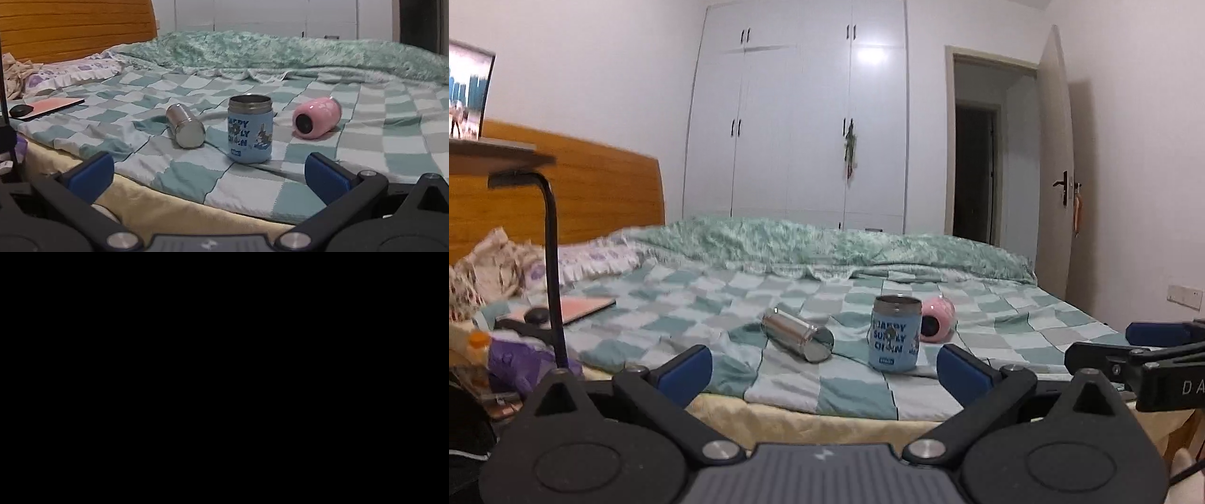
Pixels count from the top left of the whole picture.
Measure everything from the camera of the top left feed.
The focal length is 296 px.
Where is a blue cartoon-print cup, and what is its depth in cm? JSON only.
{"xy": [250, 129], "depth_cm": 48.8}
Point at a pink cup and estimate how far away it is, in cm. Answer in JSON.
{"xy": [317, 117], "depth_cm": 59.0}
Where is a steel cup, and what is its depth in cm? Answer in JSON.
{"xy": [185, 124], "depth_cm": 58.2}
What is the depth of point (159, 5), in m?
2.635
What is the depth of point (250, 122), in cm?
48.6
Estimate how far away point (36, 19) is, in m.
1.442
